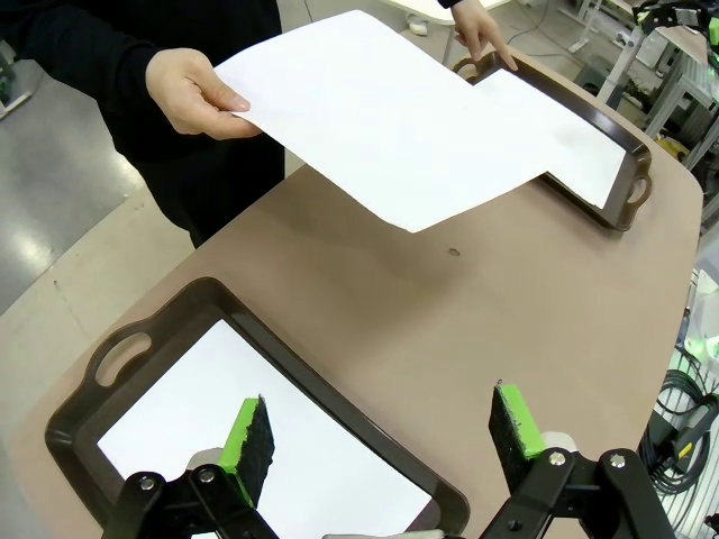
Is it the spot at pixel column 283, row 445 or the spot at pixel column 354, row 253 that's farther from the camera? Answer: spot at pixel column 354, row 253
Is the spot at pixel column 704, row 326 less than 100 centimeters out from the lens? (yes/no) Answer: Yes.
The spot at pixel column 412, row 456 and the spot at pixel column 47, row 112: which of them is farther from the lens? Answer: spot at pixel column 47, row 112
